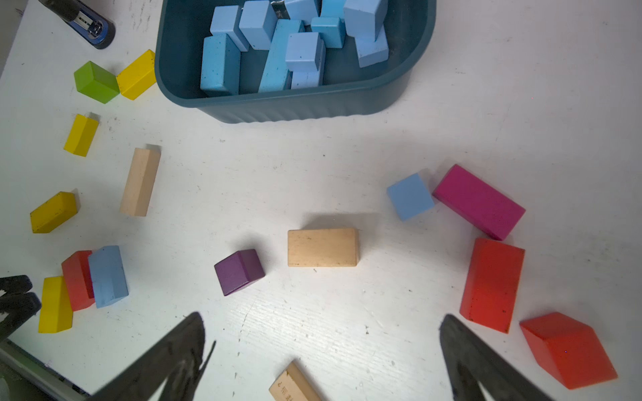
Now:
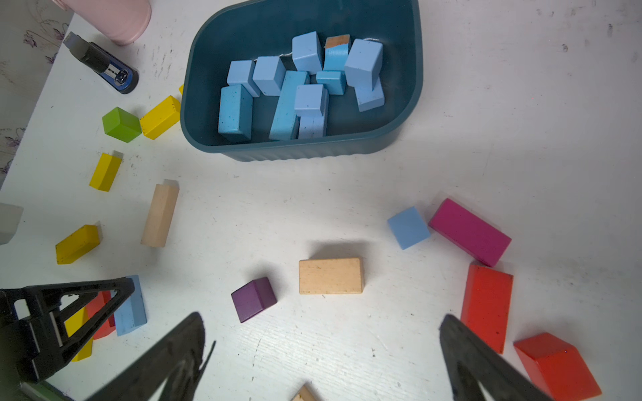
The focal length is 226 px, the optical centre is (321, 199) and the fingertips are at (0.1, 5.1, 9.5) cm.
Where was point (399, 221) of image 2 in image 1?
[400, 190]
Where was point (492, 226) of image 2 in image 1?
[504, 196]
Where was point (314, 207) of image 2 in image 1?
[306, 174]
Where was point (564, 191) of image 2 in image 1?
[588, 158]
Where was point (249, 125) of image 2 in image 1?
[236, 82]
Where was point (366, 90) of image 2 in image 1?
[368, 40]
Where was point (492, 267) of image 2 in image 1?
[501, 241]
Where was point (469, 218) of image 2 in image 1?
[479, 186]
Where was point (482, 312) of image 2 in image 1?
[487, 290]
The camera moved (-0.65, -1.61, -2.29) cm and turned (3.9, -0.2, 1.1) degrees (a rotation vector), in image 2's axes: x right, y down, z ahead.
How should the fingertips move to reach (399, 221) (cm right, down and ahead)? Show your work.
Match in image 1: (400, 190)
Lens distortion: small, but non-square pixels can throw off triangulation
Estimated depth ≈ 21.9 cm
Right of the camera = (x − centre x) × depth ÷ focal length = (399 − 321) × 21.9 ÷ 226 = 7.6 cm
Down from the camera = (y − centre y) × depth ÷ focal length = (221 − 199) × 21.9 ÷ 226 = 2.1 cm
Offset = (right, down, depth) − fingertips = (7.6, 2.1, 21.9) − (0.1, 5.1, 9.5) = (7.5, -3.0, 12.4) cm
Between the fingers? no
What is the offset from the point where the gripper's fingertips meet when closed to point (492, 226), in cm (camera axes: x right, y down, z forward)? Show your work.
Match in image 1: (504, 196)
Lens distortion: small, but non-square pixels can throw off triangulation
Estimated depth ≈ 19.9 cm
Right of the camera = (x − centre x) × depth ÷ focal length = (492 − 321) × 19.9 ÷ 226 = 15.1 cm
Down from the camera = (y − centre y) × depth ÷ focal length = (226 − 199) × 19.9 ÷ 226 = 2.4 cm
Offset = (right, down, depth) − fingertips = (15.1, 2.4, 19.9) − (0.1, 5.1, 9.5) = (15.0, -2.7, 10.4) cm
Between the fingers? no
